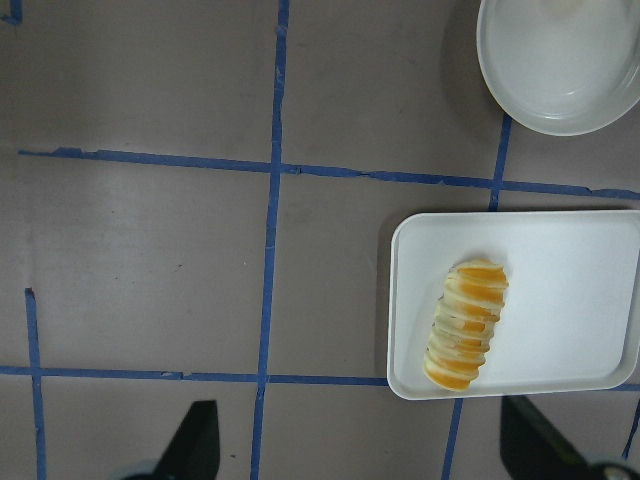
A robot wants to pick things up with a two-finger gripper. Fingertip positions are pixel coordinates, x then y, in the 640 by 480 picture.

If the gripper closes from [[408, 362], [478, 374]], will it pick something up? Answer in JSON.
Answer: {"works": false, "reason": "off_balance"}

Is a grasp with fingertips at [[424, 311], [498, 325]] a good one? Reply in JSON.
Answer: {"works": true}

